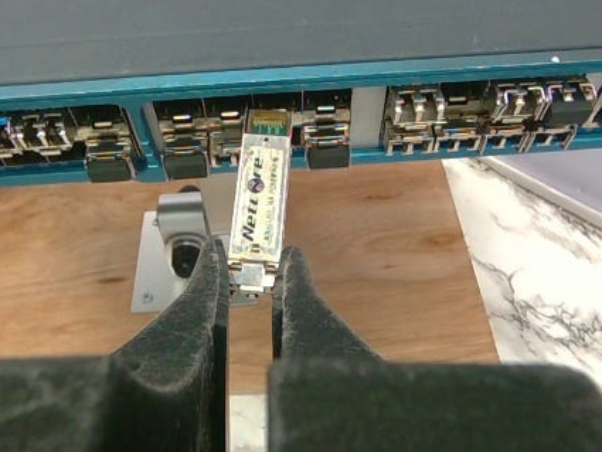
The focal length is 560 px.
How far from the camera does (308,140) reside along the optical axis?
16.2 cm

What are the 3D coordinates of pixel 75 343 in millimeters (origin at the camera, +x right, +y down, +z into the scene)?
(-171, 89, 421)

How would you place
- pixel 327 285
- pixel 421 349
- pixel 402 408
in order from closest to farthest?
pixel 402 408 < pixel 421 349 < pixel 327 285

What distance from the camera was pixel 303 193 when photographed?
1.632 feet

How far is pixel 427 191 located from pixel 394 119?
343mm

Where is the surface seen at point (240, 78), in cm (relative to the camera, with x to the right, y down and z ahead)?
(-1.6, -4.0, 14.8)

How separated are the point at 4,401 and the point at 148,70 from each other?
0.13 metres

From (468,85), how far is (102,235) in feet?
1.28

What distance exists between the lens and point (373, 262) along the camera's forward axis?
45.2cm

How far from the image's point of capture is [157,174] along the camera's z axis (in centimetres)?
17.2

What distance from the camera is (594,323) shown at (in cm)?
42.8

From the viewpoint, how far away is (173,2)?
0.17 meters

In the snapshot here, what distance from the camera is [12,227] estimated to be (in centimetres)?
49.2

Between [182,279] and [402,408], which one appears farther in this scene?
[182,279]

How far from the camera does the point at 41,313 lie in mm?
437

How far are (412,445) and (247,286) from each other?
0.11 meters

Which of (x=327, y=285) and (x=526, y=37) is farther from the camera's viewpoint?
(x=327, y=285)

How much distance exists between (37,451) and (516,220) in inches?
19.57

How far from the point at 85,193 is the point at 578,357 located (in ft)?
1.42

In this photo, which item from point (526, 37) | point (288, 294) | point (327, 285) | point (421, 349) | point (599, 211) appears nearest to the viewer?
point (288, 294)

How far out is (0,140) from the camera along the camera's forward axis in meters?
0.16

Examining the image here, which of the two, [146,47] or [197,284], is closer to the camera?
[197,284]

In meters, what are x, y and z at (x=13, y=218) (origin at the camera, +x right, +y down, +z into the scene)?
(-0.262, -0.007, 0.498)
